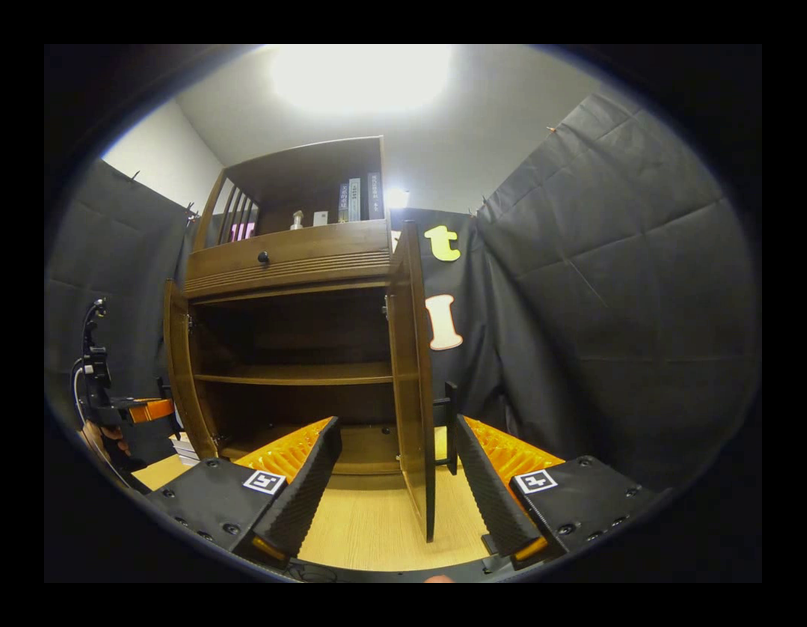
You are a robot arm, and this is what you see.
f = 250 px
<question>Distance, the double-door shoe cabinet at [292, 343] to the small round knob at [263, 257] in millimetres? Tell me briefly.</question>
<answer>They're about 448 mm apart.</answer>
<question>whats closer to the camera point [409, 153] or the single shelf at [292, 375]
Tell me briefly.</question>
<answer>The single shelf at [292, 375] sits closer.</answer>
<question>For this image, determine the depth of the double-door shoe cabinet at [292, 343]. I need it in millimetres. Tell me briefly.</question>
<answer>About 809 mm from the camera.</answer>
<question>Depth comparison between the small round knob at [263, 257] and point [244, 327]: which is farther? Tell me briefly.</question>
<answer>That would be point [244, 327].</answer>
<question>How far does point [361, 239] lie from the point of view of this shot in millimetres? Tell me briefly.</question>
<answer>The camera is 498 mm from point [361, 239].</answer>
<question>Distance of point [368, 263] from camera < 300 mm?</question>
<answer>Nope.</answer>
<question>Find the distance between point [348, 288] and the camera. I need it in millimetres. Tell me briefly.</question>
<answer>482 mm or so.</answer>
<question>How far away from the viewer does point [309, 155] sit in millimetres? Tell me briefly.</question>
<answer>The camera is 613 mm from point [309, 155].</answer>
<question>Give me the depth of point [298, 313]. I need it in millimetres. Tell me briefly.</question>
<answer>The camera is 819 mm from point [298, 313].</answer>
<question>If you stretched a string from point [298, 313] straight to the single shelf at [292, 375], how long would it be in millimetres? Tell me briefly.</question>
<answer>Roughly 372 mm in a straight line.</answer>
